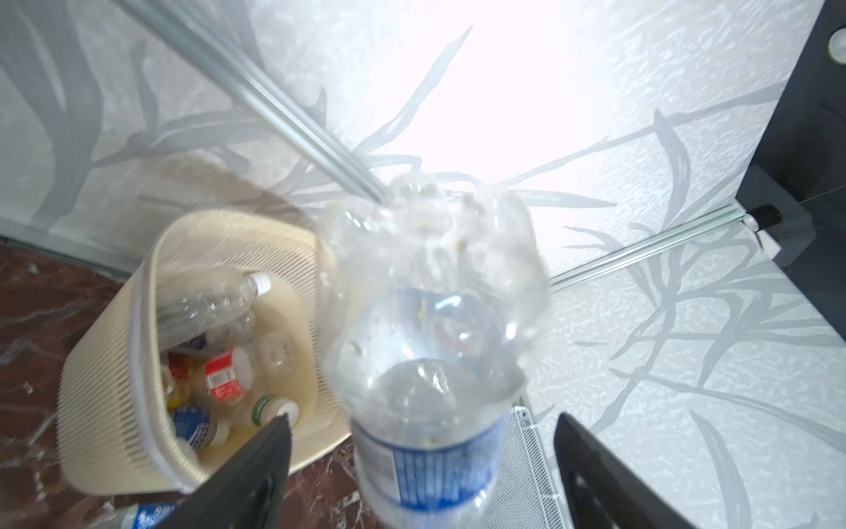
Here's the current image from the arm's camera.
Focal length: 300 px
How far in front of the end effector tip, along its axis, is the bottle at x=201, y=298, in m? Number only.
0.252
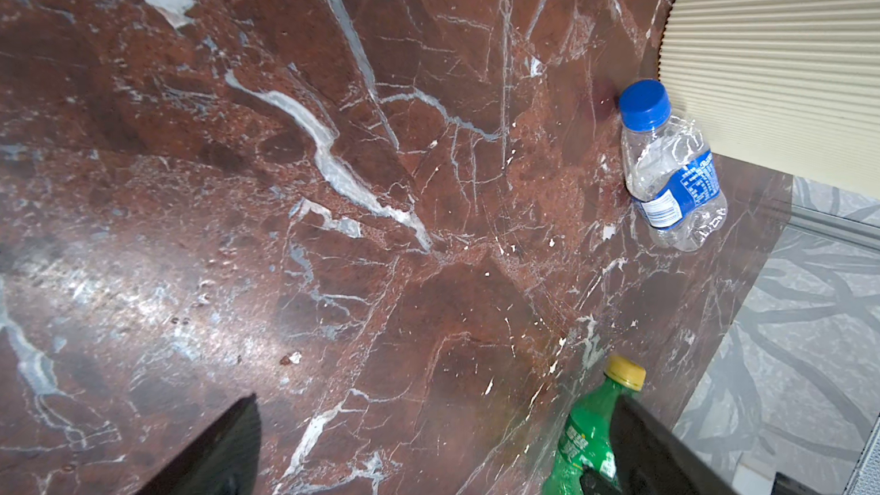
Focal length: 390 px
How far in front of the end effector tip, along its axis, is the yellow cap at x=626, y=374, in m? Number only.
0.175
